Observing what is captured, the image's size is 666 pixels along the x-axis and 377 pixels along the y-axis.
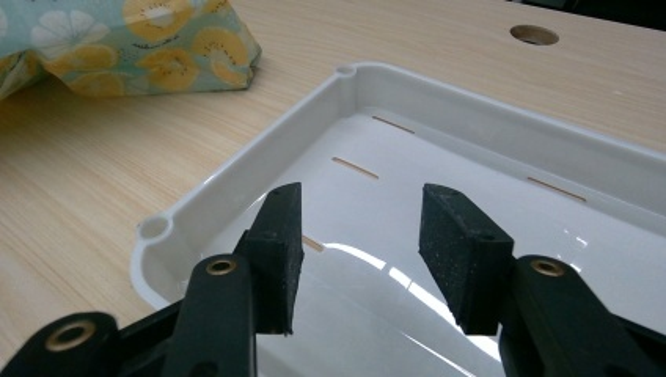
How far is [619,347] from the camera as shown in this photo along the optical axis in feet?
0.159

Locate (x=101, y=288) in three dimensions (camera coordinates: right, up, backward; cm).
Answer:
(-11.9, -5.2, -17.5)

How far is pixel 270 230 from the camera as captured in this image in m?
0.074

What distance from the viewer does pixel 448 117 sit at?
0.774 feet

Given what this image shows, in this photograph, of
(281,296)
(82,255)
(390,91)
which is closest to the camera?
(281,296)

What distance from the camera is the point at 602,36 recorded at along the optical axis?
363mm

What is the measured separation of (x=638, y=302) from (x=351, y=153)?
176 mm

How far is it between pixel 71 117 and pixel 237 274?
28.8cm

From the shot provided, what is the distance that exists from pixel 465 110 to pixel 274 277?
0.649ft

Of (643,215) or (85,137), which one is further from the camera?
(85,137)

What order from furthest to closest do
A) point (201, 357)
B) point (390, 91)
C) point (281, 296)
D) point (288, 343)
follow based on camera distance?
point (390, 91)
point (288, 343)
point (281, 296)
point (201, 357)

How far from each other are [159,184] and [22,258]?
79 mm

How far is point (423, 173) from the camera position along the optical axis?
0.227m

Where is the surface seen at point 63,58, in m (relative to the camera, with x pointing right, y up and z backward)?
(-0.177, 0.085, -0.222)

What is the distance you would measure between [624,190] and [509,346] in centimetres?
19.0

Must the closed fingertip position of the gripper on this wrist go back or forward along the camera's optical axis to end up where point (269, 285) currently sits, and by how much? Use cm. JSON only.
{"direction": "back", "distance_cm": 4.0}

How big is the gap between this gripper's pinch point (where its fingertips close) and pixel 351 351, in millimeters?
79

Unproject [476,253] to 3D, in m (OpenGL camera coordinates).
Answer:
(0.030, -0.014, -0.070)

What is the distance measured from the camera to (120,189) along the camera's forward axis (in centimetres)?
22.0

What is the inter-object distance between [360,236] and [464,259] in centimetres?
12.2

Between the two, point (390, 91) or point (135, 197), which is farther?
point (390, 91)

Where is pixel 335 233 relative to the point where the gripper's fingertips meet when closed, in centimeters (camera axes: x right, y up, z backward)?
(-0.7, -1.9, -8.4)

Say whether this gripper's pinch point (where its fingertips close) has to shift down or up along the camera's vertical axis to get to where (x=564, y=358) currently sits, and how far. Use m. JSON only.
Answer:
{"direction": "down", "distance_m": 0.017}

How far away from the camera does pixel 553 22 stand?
0.387m

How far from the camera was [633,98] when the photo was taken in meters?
0.288

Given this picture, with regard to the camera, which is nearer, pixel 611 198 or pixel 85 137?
pixel 611 198

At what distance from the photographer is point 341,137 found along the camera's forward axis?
250 mm
